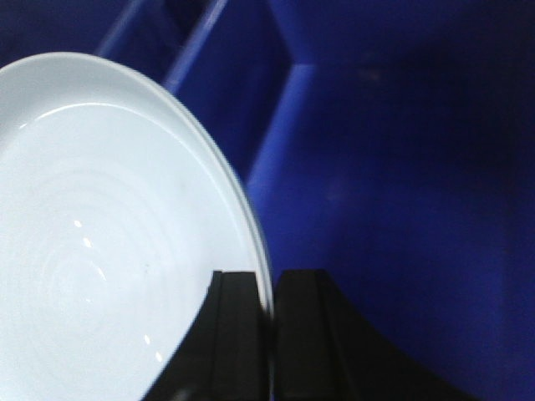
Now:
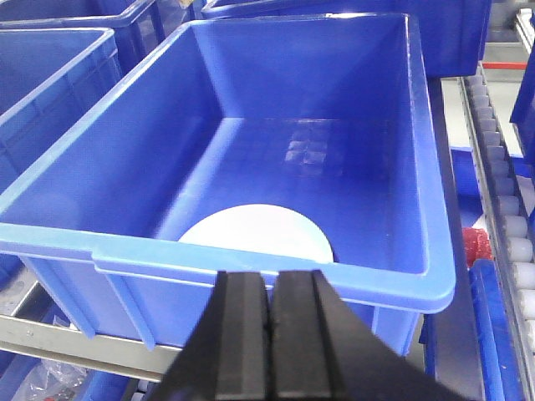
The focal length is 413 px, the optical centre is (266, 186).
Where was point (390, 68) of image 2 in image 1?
[526, 0]
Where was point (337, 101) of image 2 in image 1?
[442, 44]
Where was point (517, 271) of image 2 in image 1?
out of view
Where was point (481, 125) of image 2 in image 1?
out of view
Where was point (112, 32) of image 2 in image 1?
out of view
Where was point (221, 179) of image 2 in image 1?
[295, 162]
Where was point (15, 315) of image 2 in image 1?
hidden
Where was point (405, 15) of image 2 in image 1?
out of view
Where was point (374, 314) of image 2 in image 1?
out of view
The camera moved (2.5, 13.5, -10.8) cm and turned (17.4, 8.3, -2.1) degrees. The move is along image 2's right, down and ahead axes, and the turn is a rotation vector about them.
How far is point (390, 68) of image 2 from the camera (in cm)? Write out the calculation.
Same point in image 1: (526, 0)
Lens distortion: small
With the camera's turn undone = (526, 0) rotated by (-17.4, -8.3, 2.1) degrees = (437, 151)
Shift in y = 151 − 68 = 83 px
Pixels from centre = 151 − 186 = -35 px
Depth = (focal length × move down − pixels from centre × move ahead) / shift = (413 × 13.5 − (-35) × (-10.8)) / 83 = (5575.5 − 378) / 83 = 5197.5 / 83 = 62.6 cm
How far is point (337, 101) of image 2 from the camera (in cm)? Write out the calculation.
Same point in image 1: (442, 44)
Lens distortion: small
With the camera's turn undone = (442, 44) rotated by (-17.4, -8.3, 2.1) degrees = (370, 183)
Shift in y = 183 − 101 = 82 px
Pixels from centre = 183 − 186 = -3 px
Depth = (focal length × move down − pixels from centre × move ahead) / shift = (413 × 13.5 − (-3) × (-10.8)) / 82 = (5575.5 − 32.4) / 82 = 5543.1 / 82 = 67.6 cm
